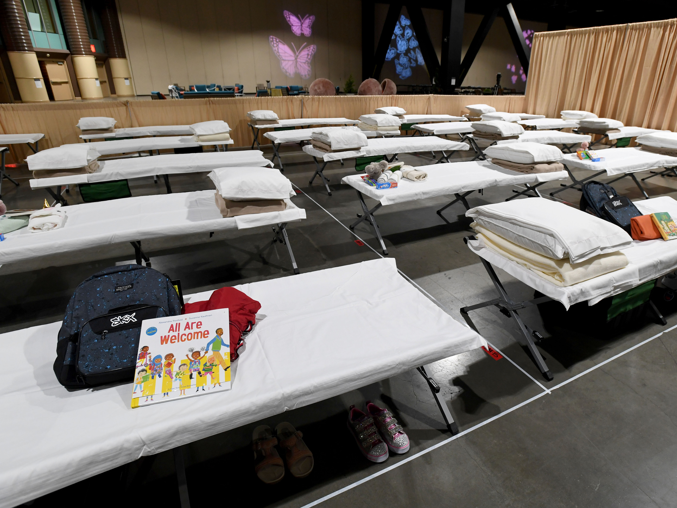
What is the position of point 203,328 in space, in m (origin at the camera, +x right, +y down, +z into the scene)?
(-0.46, 0.26, 1.30)

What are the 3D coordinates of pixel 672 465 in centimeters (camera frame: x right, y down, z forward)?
(131, 83, 139)

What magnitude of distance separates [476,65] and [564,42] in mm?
8899

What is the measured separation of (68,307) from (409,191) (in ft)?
7.74

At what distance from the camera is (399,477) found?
1.38 meters

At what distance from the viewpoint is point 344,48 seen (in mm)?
13901

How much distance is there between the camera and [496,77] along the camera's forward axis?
559 inches

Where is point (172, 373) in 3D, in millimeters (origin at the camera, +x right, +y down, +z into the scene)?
(-525, 380, 1194)

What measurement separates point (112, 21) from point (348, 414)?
13.6 m

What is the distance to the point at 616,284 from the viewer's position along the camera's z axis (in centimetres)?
172

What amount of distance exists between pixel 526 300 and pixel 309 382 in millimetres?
1846

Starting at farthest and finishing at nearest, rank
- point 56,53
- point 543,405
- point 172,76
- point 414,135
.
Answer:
1. point 172,76
2. point 56,53
3. point 414,135
4. point 543,405

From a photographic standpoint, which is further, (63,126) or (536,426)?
(63,126)

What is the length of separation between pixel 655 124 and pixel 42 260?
9080mm

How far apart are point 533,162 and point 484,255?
2.06 metres

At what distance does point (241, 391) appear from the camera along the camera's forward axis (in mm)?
1171

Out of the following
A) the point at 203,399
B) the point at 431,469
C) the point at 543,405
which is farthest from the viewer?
the point at 543,405

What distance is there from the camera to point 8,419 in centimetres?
111

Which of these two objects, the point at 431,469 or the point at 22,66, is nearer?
the point at 431,469

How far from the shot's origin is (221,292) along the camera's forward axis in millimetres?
1549

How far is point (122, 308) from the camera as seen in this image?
1.33 m

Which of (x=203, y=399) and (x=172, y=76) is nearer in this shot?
(x=203, y=399)

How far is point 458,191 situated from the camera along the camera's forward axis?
316cm
